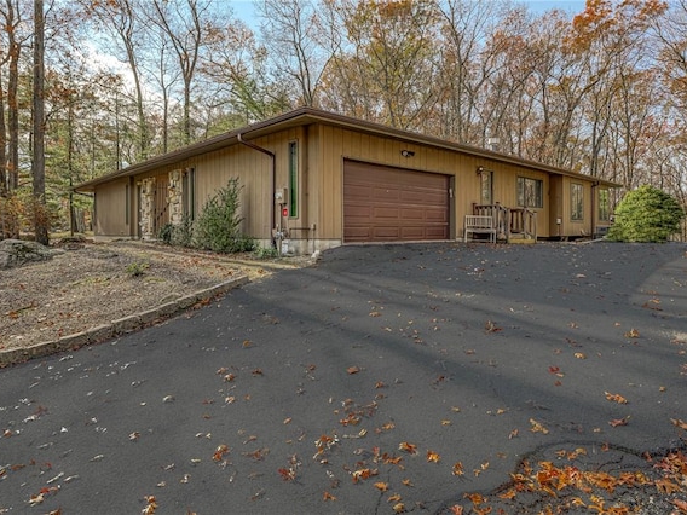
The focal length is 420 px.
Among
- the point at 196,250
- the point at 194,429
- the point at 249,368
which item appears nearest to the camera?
the point at 194,429

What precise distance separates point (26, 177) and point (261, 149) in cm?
1614

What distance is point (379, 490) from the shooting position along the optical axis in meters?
2.11

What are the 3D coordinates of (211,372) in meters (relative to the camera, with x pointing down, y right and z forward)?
(1.02, -1.17, 3.73)

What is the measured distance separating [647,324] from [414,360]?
8.42ft

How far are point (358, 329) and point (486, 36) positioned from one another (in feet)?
69.5

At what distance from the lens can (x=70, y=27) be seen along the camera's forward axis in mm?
13607

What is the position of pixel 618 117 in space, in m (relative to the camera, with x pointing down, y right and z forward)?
(-8.05, 15.87, 23.94)

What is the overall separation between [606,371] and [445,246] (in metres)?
7.37

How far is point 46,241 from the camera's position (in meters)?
12.8

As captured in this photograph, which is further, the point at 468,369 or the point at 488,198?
the point at 488,198

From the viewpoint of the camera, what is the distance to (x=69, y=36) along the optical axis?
1375cm

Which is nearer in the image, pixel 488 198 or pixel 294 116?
pixel 294 116

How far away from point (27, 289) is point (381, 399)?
6804 millimetres

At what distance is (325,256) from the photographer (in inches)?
324

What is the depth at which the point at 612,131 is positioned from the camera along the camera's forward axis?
976 inches

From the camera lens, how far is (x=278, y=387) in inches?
132

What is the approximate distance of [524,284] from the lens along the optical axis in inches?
235

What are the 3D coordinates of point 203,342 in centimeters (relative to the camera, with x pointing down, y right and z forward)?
(90, -148, 448)

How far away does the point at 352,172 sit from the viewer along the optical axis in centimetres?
944

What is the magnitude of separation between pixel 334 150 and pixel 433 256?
3.06 m

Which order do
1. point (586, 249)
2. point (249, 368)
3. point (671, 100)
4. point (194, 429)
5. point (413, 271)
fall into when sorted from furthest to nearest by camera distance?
1. point (671, 100)
2. point (586, 249)
3. point (413, 271)
4. point (249, 368)
5. point (194, 429)

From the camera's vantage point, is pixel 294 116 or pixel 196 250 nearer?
pixel 294 116
